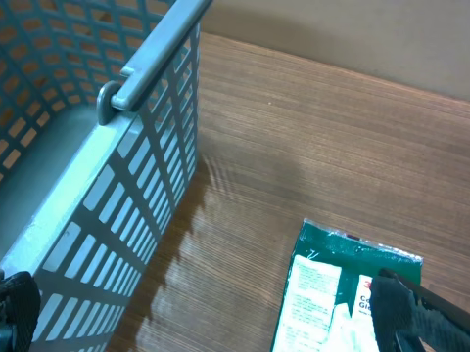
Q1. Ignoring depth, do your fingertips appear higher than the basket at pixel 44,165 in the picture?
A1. No

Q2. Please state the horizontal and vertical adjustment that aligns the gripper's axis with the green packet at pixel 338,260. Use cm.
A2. Right: 15.0 cm / down: 17.1 cm

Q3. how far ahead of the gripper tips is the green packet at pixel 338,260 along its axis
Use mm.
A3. ~210 mm

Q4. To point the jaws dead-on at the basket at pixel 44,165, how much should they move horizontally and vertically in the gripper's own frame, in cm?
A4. Left: 22.2 cm / down: 10.5 cm

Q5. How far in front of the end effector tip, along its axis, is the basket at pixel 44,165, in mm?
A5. ~325 mm

